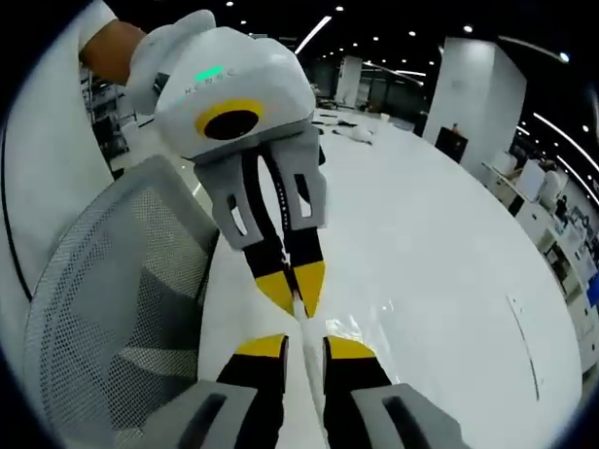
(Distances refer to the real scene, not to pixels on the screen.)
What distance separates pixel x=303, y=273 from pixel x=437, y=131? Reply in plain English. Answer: They're about 295.2 cm apart.
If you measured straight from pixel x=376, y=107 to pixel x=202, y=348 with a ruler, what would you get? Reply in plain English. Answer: roughly 594.8 cm
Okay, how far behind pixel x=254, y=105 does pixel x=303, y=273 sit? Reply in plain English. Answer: Depth difference is 7.1 cm.
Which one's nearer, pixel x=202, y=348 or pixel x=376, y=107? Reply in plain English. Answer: Pixel x=202, y=348 is closest.
